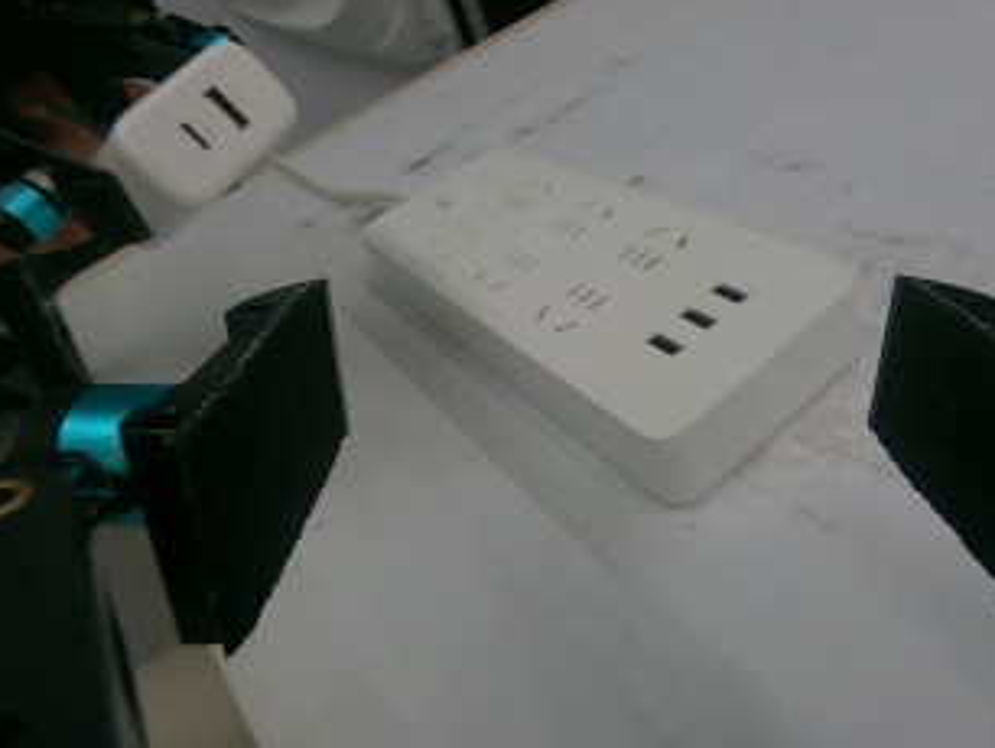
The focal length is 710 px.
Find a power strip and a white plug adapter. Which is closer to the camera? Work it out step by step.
Power strip: at (664, 323), depth ~ 21.8 cm
White plug adapter: at (190, 138), depth ~ 18.0 cm
Compare the depths: 18.0 < 21.8
Answer: white plug adapter
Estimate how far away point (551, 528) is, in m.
0.211
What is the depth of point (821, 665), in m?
0.161
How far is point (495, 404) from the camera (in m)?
0.260
